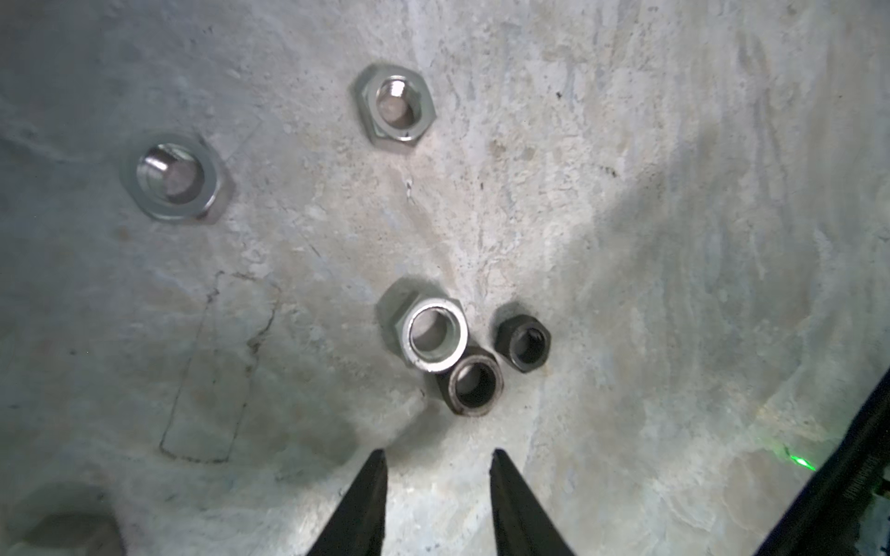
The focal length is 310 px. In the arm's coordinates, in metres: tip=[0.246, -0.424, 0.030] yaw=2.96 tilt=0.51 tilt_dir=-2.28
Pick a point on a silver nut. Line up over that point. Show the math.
Silver nut: pixel (436, 335)
Where the gripper would land: (420, 431)
Offset right in the picture ≈ 0.005 m
Offset up in the picture ≈ 0.033 m
Picture right, in the arm's axes = (cos(yaw), sin(yaw)) = (cos(2.96), sin(2.96)) = (-0.984, 0.181)
Picture up, in the arm's axes = (-sin(yaw), cos(yaw)) = (-0.181, -0.984)
Move = offset right × picture right + offset up × picture up = 0.005 × (-0.984, 0.181) + 0.033 × (-0.181, -0.984) = (-0.011, -0.032) m
Goal = tip + move = (0.246, -0.424) + (-0.011, -0.032) = (0.235, -0.456) m
Length of the move = √((-0.011)² + (-0.032)²) = 0.034 m
Lined up before moving (within 0.02 m)? 0.034 ≥ 0.02, so no
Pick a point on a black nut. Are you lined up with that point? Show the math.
Black nut: pixel (474, 382)
Where the gripper would land: (420, 431)
Offset right in the picture ≈ 0.018 m
Offset up in the picture ≈ 0.017 m
Picture right, in the arm's axes = (cos(yaw), sin(yaw)) = (cos(2.96), sin(2.96)) = (-0.984, 0.181)
Picture up, in the arm's axes = (-sin(yaw), cos(yaw)) = (-0.181, -0.984)
Move = offset right × picture right + offset up × picture up = 0.018 × (-0.984, 0.181) + 0.017 × (-0.181, -0.984) = (-0.021, -0.013) m
Goal = tip + move = (0.246, -0.424) + (-0.021, -0.013) = (0.225, -0.437) m
Length of the move = √((-0.021)² + (-0.013)²) = 0.025 m
Lined up (within 0.02 m)? 0.025 ≥ 0.02, so no
